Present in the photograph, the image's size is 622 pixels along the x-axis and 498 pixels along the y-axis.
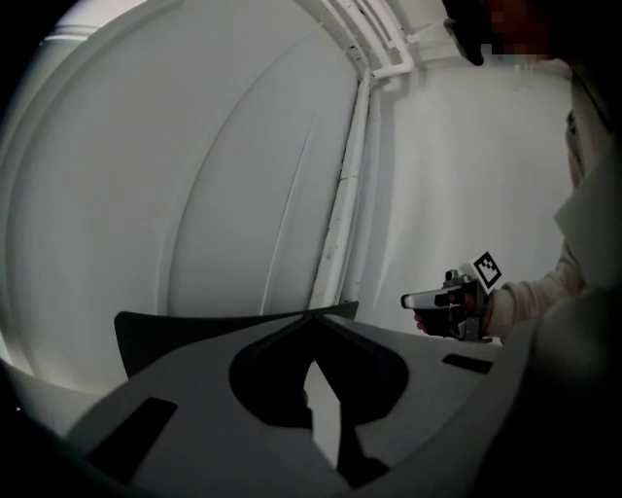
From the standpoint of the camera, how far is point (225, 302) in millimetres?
370

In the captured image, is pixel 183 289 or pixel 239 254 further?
pixel 239 254

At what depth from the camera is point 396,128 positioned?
0.936 meters

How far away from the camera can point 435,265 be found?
27.24 inches

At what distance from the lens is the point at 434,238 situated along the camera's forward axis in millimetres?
714

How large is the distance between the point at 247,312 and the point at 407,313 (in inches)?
33.83

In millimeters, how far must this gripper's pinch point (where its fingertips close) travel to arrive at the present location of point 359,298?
924

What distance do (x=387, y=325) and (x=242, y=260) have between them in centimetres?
90.4

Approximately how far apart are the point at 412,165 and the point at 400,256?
0.657 m

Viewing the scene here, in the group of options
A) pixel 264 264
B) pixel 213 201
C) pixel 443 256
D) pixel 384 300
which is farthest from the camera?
pixel 384 300

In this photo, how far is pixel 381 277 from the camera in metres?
0.884

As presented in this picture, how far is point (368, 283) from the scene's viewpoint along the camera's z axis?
3.002 ft

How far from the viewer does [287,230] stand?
49.2 cm

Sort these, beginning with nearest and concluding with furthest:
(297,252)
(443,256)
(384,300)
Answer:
(297,252) → (443,256) → (384,300)

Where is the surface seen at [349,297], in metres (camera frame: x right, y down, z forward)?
(0.191, 0.242, 0.704)

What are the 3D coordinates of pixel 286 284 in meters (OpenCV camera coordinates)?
(-0.092, 0.130, 0.524)

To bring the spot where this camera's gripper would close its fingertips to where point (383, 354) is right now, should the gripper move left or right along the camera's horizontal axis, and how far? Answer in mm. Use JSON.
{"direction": "right", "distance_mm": 22}

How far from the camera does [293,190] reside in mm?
484

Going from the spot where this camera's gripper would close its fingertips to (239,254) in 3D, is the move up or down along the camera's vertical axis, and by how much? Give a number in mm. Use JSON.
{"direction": "up", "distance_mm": 38}

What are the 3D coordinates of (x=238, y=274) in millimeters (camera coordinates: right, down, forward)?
(-207, 74, 390)

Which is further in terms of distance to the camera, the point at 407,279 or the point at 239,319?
the point at 407,279

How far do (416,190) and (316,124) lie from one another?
75.1cm

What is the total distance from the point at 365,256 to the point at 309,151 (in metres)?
0.564

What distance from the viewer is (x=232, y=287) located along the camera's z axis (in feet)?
1.249

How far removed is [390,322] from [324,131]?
1095 millimetres

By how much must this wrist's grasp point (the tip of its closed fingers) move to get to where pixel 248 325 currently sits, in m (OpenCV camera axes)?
(-0.146, 0.114, 0.176)
